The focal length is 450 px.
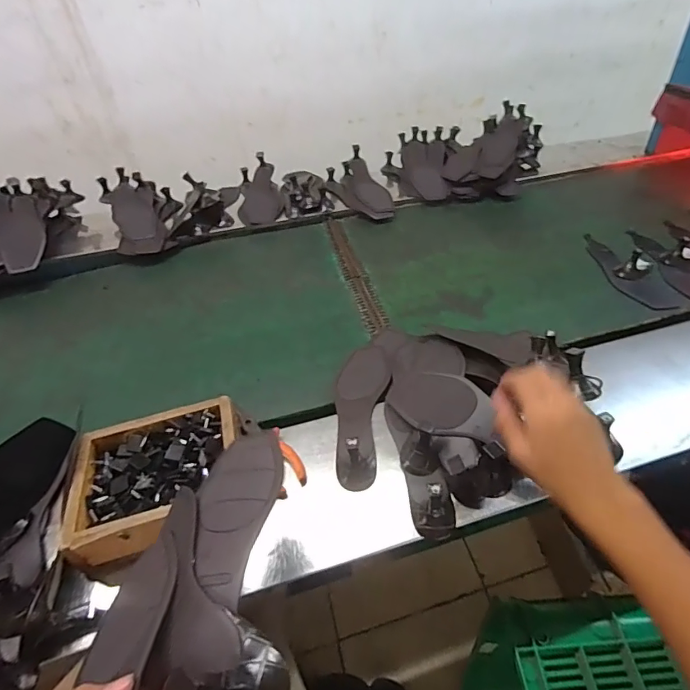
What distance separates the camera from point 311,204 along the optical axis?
1.07 meters

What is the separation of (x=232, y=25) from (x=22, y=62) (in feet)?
2.37

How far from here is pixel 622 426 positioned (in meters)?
0.59

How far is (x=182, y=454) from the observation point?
0.57m

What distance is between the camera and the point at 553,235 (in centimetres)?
96.6

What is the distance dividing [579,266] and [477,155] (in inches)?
16.90

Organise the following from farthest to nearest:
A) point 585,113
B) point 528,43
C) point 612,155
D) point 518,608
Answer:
1. point 585,113
2. point 528,43
3. point 612,155
4. point 518,608

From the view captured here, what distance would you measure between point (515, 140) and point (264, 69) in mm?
1057

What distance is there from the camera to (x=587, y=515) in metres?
0.38

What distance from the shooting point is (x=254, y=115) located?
171.5 cm

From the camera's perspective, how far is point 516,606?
657mm

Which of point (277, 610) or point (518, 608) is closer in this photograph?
point (277, 610)

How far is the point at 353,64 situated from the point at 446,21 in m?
0.40

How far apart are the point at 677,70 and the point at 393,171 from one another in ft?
2.49

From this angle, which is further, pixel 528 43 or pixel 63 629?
pixel 528 43

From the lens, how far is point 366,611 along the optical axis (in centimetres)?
119.7

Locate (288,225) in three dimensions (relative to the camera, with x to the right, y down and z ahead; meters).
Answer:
(-0.131, -0.287, 1.067)

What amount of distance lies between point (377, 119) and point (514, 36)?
0.67 meters

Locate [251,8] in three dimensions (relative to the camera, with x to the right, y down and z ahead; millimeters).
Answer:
(-324, -1183, 1530)

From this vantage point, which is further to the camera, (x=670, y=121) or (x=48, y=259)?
(x=670, y=121)

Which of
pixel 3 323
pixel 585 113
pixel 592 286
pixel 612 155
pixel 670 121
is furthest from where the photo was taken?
pixel 585 113

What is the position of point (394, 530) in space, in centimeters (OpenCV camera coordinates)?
(6.0, 21.5, 53.7)

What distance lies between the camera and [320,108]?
1745mm
